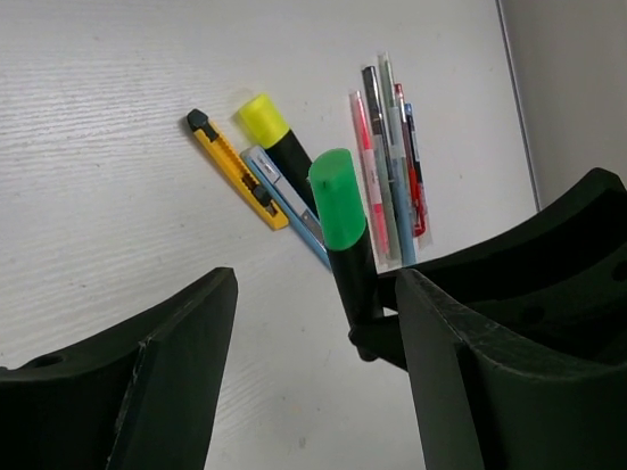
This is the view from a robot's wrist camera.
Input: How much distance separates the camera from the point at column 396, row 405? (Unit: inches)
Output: 15.8 inches
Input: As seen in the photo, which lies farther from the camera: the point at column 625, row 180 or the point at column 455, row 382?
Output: the point at column 625, row 180
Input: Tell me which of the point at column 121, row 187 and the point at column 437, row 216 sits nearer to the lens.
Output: the point at column 121, row 187
